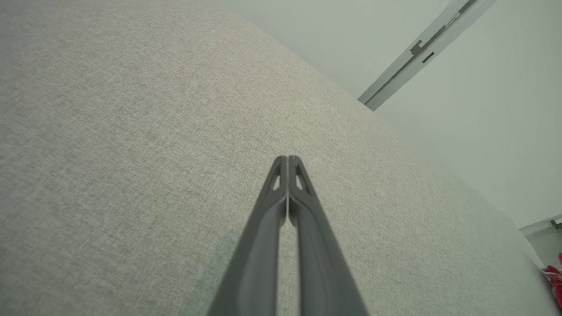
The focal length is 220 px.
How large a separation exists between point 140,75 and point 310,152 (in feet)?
0.579

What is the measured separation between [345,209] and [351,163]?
0.068 m

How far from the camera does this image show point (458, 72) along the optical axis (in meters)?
0.598

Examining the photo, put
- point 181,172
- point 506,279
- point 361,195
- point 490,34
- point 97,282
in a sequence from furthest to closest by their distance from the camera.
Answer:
point 490,34 → point 506,279 → point 361,195 → point 181,172 → point 97,282

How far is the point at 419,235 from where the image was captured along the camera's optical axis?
9.69 inches

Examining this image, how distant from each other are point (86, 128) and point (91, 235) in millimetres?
72

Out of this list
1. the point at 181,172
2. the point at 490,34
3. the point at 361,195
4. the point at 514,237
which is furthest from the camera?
the point at 490,34

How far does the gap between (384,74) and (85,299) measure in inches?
29.88

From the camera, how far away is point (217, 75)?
0.762 ft

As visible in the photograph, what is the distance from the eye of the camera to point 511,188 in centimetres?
79.3

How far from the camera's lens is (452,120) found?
0.686 meters

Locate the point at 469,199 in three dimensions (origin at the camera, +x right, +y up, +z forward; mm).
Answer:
(358, -93, 396)

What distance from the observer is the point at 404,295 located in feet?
0.619

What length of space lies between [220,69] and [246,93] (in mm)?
42

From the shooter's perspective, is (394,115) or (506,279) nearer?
(506,279)

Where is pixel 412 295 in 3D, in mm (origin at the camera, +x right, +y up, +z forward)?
(122, -136, 193)

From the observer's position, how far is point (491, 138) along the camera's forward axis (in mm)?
689

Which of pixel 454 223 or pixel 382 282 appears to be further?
pixel 454 223

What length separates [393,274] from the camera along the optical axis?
0.643ft

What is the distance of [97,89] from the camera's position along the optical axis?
0.512 ft

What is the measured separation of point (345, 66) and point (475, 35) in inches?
13.31

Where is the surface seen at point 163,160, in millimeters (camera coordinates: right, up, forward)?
(-85, -7, 151)

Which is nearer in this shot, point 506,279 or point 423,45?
point 506,279
